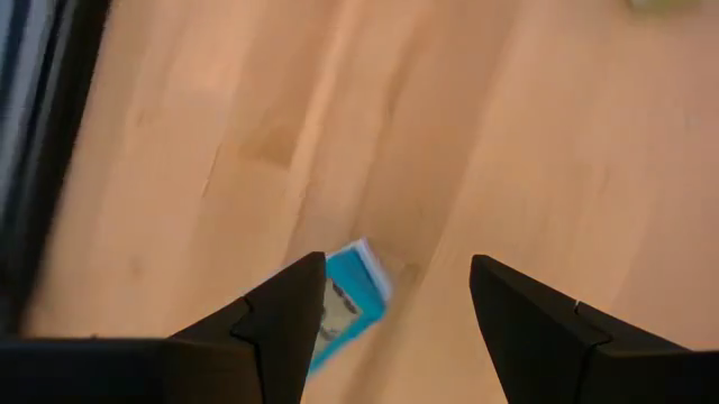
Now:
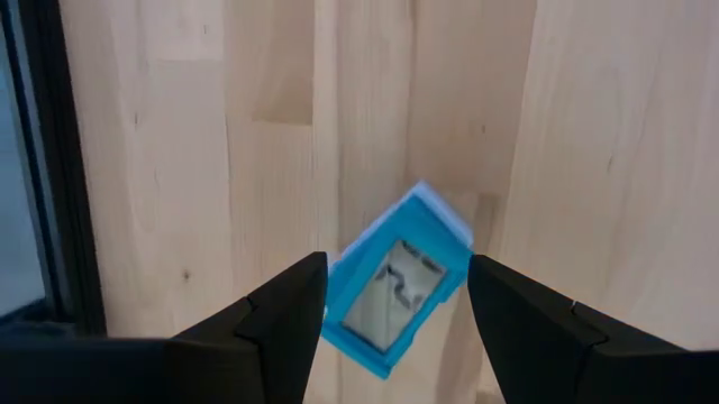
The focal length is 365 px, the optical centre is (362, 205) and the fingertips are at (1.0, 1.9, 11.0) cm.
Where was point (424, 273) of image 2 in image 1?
[343, 312]
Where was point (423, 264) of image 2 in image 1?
[344, 304]
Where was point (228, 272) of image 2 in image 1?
[178, 275]
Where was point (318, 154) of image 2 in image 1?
[286, 194]
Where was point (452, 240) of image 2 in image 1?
[373, 291]
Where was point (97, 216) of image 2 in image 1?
[69, 193]
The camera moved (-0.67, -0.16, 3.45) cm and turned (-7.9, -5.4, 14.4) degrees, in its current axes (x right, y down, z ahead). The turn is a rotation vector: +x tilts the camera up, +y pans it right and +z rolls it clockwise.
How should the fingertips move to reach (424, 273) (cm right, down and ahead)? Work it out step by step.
Same point in image 1: (343, 312)
Lens distortion: small
With the camera's turn undone = (343, 312) rotated by (7.9, 5.4, -14.4) degrees = (397, 257)
Disparity in x = 397 - 424 = -27 px
Pixels from centre = 397 - 362 = 35 px
Depth = (focal length * move right - pixels from centre * move ahead) / disparity = (365 * (-0.67) - 35 * 3.45) / (-27) = (-244.55 - 120.75) / (-27) = -365.3 / (-27) = 13.5 cm
Right of the camera = (x - centre x) * depth / focal length = (424 - 362) * 13.5 / 365 = 2.3 cm
Down from the camera = (y - centre y) * depth / focal length = (273 - 205) * 13.5 / 365 = 2.5 cm
Offset = (right, down, depth) - fingertips = (2.3, 2.5, 13.5) - (1.0, 1.9, 11.0) = (1.3, 0.6, 2.5) cm
Would the fingertips close on that exact spot? no
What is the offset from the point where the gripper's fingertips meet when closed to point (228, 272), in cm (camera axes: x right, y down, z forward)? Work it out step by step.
Same point in image 1: (178, 275)
Lens distortion: small, but there's too little parallax to triangulate reliably
Depth: about 20.7 cm
Right of the camera = (x - centre x) * depth / focal length = (228 - 362) * 20.7 / 365 = -7.6 cm
Down from the camera = (y - centre y) * depth / focal length = (272 - 205) * 20.7 / 365 = 3.8 cm
Offset = (right, down, depth) - fingertips = (-7.6, 3.8, 20.7) - (1.0, 1.9, 11.0) = (-8.6, 1.9, 9.7) cm
Would the fingertips close on that exact spot? no
